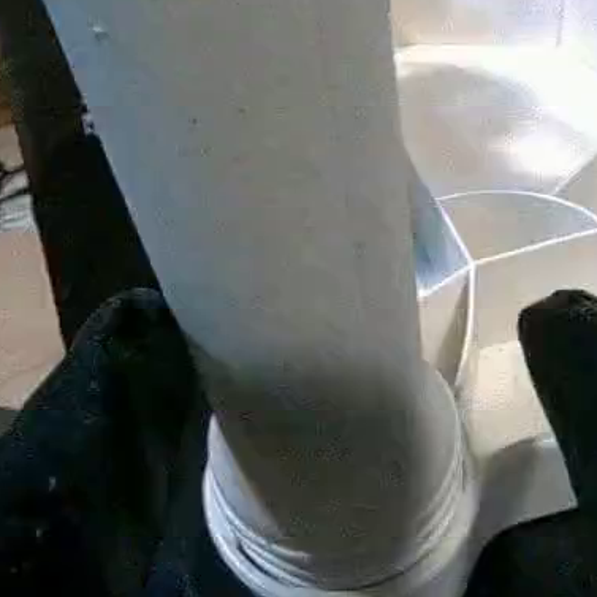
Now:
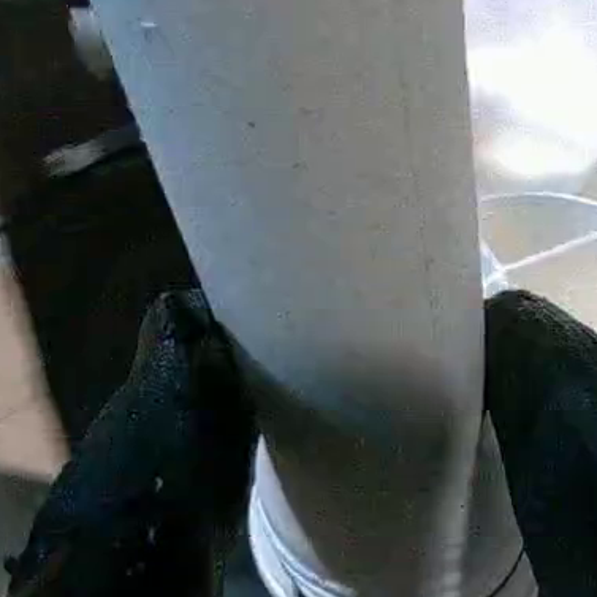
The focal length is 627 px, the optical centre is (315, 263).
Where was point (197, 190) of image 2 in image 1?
moved
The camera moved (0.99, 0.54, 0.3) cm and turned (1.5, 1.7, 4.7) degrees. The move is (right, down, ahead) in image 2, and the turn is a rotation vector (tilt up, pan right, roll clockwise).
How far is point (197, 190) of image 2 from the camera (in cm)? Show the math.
In image 1: it moved, so can't triangulate
Depth ≈ 7.3 cm
